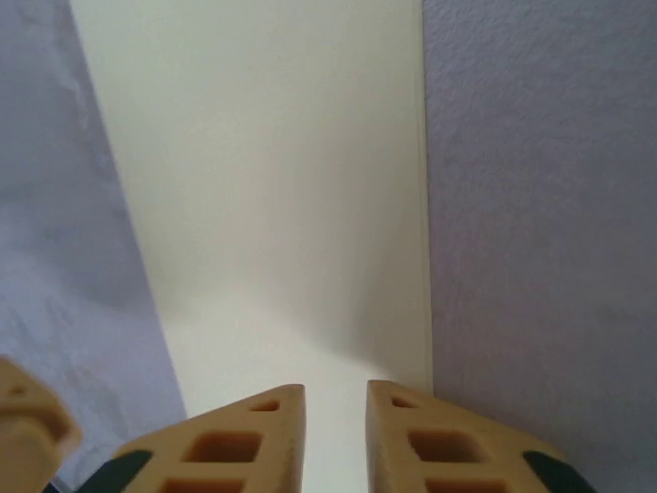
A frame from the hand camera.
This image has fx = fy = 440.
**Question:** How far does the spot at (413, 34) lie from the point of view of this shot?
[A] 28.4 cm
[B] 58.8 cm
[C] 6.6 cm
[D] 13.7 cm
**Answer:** C

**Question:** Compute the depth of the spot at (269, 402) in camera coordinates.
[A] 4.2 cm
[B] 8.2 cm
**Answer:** B

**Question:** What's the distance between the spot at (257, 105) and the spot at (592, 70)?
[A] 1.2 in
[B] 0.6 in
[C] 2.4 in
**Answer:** C

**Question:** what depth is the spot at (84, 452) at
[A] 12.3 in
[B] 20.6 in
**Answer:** A

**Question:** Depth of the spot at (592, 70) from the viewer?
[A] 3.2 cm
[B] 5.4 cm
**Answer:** B

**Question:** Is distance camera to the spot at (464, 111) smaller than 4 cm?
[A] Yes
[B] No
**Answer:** B

